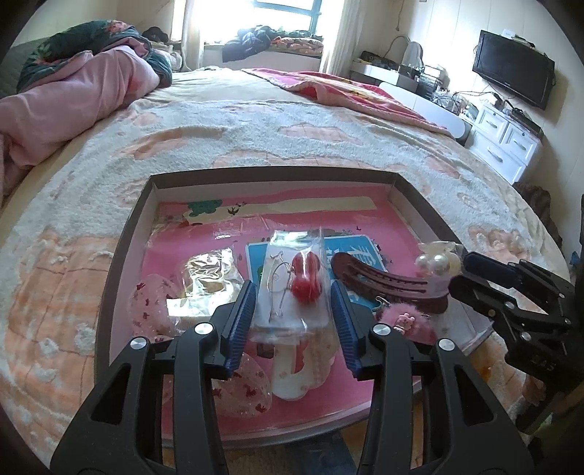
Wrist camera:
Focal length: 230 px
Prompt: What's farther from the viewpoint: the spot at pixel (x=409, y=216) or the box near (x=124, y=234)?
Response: the spot at pixel (x=409, y=216)

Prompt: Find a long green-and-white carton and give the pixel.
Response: not in view

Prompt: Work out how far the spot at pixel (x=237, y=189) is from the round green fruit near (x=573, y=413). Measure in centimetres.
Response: not in this picture

